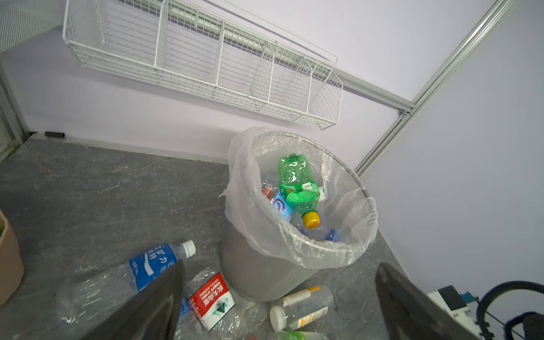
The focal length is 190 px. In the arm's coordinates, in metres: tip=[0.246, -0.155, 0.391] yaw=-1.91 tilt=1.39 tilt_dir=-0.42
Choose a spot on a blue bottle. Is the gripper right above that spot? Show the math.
Blue bottle: at (153, 263)
Spot straight below the gripper: below the image
Error right in the image: about -0.105 m
Error up in the image: about 0.137 m
Image right, in the arm's axes = (cos(yaw), sin(yaw)) = (cos(-1.91), sin(-1.91)) = (-0.333, -0.943)
Image up, in the arm's axes = (-sin(yaw), cos(yaw)) = (0.943, -0.333)
Move = error right * image right + error up * image up = -0.105 * (-0.333, -0.943) + 0.137 * (0.943, -0.333) = (0.164, 0.053) m
Goal = tip + move = (0.246, -0.155) + (0.164, 0.053) = (0.410, -0.102) m
Distance to move = sqrt(0.164^2 + 0.053^2) = 0.172 m
Lined up (within 0.02 m)? 0.172 >= 0.02, so no
